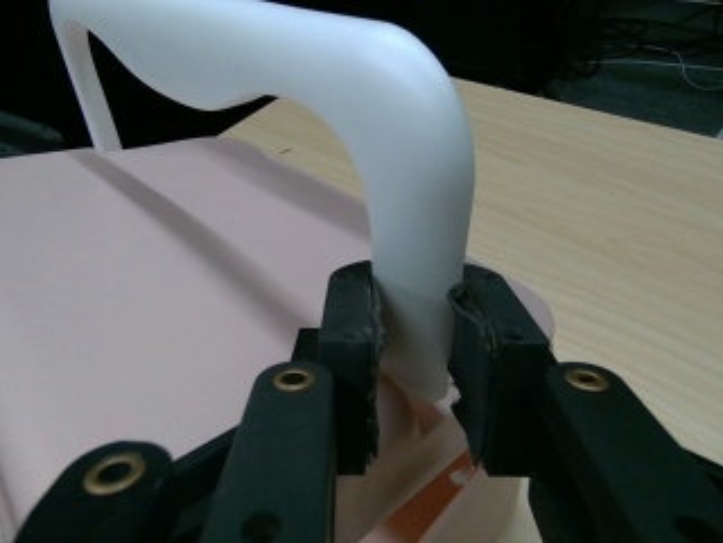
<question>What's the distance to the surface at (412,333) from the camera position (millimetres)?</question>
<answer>roughly 100 millimeters</answer>
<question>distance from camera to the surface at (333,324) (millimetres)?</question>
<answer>roughly 77 millimeters</answer>
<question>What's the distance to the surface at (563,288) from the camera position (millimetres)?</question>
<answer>roughly 352 millimeters</answer>
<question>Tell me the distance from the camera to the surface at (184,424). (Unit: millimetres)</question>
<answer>roughly 99 millimeters</answer>
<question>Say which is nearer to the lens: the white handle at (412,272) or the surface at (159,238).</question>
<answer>the white handle at (412,272)</answer>
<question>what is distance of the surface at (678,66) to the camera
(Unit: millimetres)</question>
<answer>roughly 1665 millimeters</answer>
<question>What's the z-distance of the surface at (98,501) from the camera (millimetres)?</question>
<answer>roughly 53 millimeters</answer>
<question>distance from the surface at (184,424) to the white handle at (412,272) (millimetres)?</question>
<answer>roughly 55 millimeters</answer>
